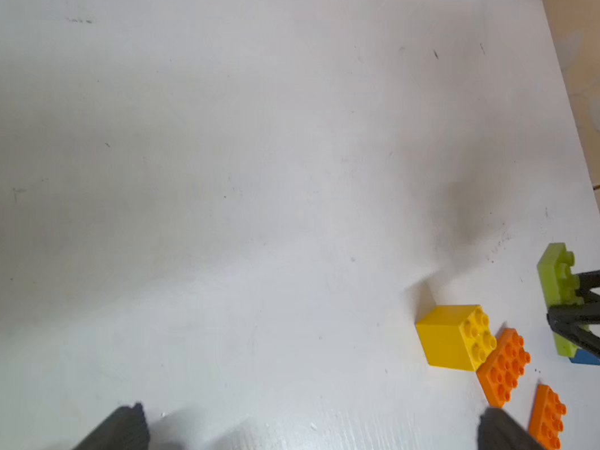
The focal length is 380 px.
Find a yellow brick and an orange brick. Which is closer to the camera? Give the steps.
Yellow brick: at (454, 330), depth ≈ 26.3 cm
Orange brick: at (499, 372), depth ≈ 31.4 cm
Compare the depths: 26.3 < 31.4
Answer: yellow brick
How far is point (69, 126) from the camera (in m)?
0.175
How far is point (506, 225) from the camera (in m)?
0.387
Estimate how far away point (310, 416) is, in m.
0.219
